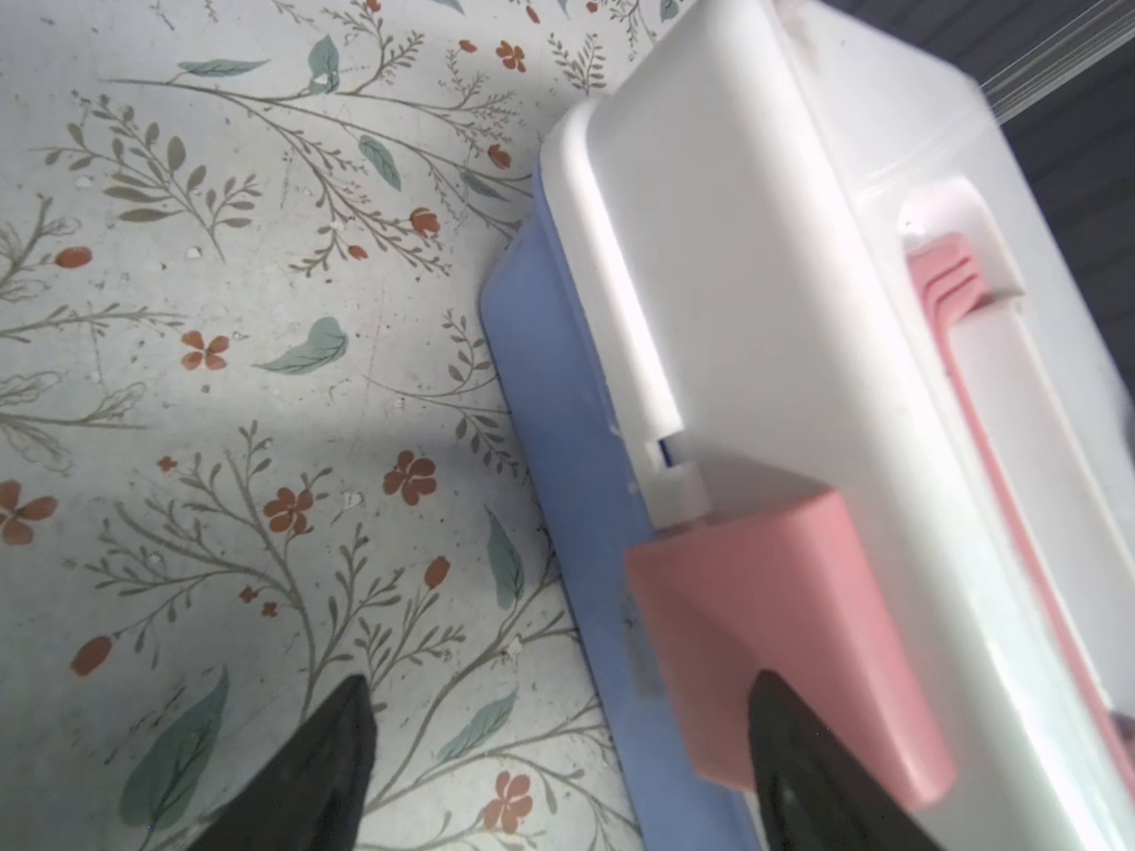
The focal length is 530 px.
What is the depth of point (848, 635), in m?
0.092
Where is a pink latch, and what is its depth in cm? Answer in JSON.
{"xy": [758, 591], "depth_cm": 10.3}
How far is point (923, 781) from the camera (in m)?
0.088
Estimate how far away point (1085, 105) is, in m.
0.589
